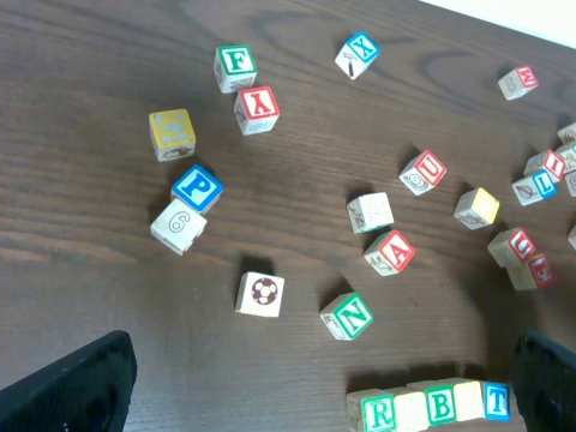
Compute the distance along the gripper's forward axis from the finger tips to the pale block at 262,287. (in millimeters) about 178 mm
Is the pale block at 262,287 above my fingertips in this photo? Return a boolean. true
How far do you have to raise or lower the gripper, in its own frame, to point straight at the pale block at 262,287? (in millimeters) down by 111 mm
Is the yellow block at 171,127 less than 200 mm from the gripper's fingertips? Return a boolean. false
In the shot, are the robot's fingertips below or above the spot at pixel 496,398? above
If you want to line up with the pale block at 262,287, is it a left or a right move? left
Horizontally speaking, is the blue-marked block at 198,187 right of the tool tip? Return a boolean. false
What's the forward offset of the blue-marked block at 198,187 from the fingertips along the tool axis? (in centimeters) about 21.4 cm
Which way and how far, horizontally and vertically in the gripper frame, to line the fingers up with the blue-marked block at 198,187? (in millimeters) left by 95 mm, down by 42 mm
